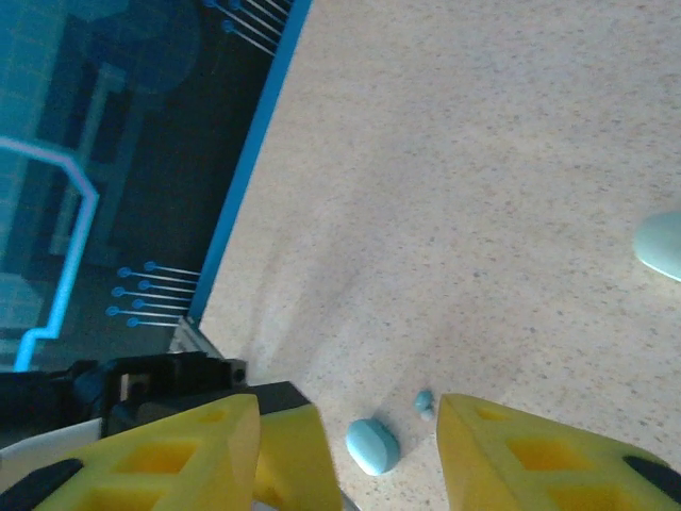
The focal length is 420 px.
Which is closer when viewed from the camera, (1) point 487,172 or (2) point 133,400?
(2) point 133,400

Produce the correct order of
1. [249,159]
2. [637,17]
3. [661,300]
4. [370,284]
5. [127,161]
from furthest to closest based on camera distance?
1. [249,159]
2. [127,161]
3. [370,284]
4. [637,17]
5. [661,300]

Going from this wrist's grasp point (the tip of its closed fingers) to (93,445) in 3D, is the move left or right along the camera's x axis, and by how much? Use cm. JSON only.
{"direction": "left", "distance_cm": 4.2}

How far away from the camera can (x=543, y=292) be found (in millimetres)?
354

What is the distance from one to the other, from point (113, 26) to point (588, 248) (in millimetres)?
672

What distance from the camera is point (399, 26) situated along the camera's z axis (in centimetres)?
53.2

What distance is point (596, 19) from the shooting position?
0.36 meters

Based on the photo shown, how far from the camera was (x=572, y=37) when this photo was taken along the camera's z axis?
373 mm

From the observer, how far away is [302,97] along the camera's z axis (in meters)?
0.65

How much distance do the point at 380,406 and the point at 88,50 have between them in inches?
24.41

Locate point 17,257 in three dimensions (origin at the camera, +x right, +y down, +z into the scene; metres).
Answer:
(-0.483, -0.004, 0.613)

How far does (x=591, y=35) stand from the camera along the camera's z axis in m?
0.36

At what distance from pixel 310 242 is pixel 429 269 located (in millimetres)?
199

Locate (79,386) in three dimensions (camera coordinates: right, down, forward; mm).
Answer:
(-142, 69, 223)

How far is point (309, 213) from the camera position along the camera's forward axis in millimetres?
592

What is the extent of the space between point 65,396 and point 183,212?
57.4cm

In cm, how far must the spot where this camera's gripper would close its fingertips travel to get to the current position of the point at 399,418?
36.6

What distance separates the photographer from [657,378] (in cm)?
29.0

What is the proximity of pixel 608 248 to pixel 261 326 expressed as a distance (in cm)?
45.9

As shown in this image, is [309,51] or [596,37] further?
[309,51]

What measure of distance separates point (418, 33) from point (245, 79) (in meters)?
0.35

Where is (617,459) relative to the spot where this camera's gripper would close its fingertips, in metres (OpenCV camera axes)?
(0.040, -0.005, -0.032)

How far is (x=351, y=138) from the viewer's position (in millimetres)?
557

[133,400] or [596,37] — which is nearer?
[133,400]

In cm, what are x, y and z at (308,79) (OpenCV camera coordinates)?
(-5.3, -28.4, 65.2)

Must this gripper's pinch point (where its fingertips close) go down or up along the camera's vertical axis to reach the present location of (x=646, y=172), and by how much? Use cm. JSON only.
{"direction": "up", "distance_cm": 10.1}

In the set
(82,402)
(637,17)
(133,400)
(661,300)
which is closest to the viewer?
(133,400)
